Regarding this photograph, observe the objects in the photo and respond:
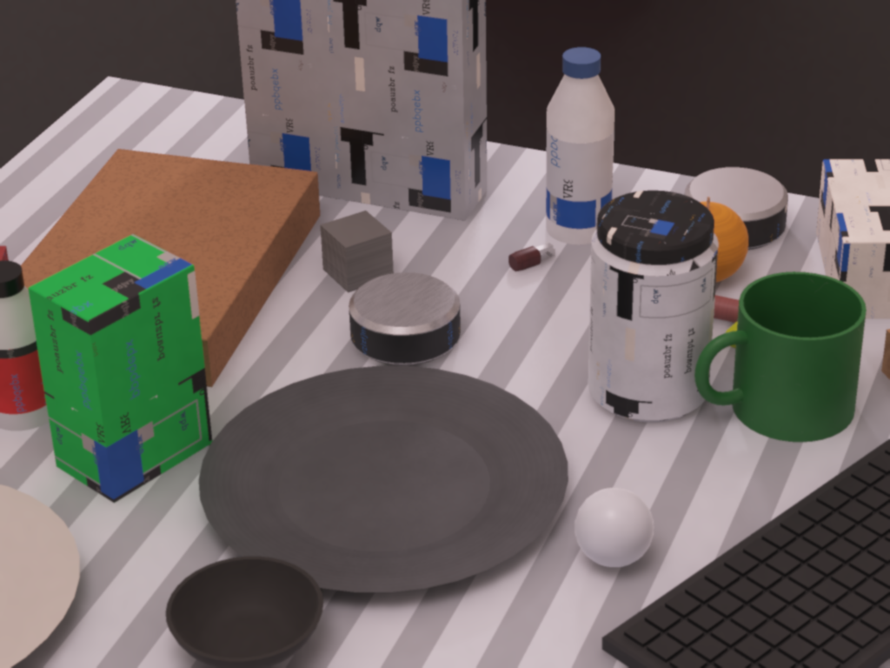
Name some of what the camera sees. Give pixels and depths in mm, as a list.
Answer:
- bottle (578, 150): 1633 mm
- bowl (244, 612): 1306 mm

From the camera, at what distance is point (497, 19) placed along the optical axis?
3.52m

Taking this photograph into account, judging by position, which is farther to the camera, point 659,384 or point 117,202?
point 117,202

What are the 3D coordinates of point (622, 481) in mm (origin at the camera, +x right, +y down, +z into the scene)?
(124, 102, 1418)

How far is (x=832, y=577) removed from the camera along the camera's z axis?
1.30 metres

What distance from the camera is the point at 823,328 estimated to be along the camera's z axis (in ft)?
4.89

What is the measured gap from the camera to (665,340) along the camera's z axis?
56.23 inches

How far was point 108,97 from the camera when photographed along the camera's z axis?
1.92m

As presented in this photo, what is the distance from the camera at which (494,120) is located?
321.4 centimetres

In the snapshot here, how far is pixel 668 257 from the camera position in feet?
4.58

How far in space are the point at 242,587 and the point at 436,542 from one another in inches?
5.37

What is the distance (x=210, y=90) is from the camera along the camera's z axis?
3.32 m

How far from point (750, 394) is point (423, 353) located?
0.817ft

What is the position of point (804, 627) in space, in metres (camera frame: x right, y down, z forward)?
(0.224, 0.183, 1.269)

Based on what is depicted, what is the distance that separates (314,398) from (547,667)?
31.7 centimetres

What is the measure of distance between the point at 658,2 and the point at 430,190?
6.399 ft

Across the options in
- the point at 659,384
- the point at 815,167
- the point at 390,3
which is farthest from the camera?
the point at 815,167
